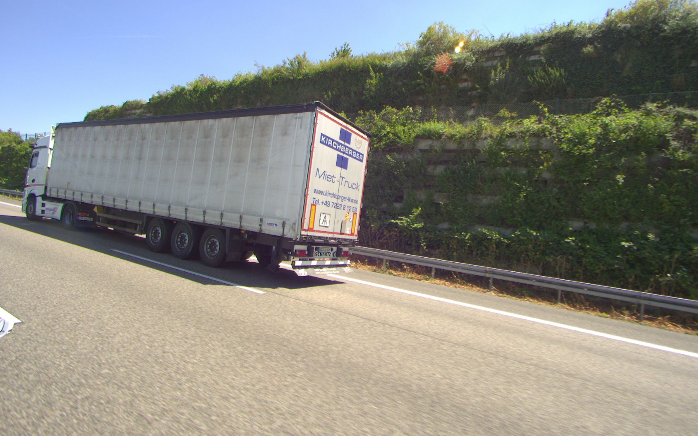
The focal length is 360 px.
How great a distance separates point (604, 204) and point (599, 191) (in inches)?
19.4

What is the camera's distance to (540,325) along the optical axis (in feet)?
24.9

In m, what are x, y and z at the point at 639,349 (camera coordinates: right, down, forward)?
(5.31, 2.15, 6.59)

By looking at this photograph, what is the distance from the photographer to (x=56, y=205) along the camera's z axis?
47.1 ft

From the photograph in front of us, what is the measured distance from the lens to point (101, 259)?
8496mm

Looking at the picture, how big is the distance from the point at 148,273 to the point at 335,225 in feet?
13.5

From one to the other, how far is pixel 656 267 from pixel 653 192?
261cm

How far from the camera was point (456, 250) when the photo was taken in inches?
579

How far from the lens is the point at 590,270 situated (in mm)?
12453

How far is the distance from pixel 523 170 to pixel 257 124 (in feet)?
36.7

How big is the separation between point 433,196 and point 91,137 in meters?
13.9

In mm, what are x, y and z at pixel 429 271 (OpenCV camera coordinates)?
(3464, 1863, 15720)

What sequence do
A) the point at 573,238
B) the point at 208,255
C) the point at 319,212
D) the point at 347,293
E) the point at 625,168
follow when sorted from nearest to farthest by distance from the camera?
the point at 319,212
the point at 347,293
the point at 208,255
the point at 573,238
the point at 625,168

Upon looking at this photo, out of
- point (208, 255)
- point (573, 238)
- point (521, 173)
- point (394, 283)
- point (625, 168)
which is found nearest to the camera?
point (208, 255)

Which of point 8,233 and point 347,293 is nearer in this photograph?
point 347,293

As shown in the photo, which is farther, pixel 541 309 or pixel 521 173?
pixel 521 173

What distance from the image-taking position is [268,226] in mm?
8367

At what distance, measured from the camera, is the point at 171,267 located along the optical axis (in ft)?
28.7

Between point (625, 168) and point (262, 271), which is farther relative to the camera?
point (625, 168)

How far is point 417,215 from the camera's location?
16.6 meters

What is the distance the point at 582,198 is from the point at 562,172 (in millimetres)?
1215

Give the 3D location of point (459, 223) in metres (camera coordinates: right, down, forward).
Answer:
(4.68, -0.16, 15.45)

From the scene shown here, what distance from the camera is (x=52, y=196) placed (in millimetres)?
14618
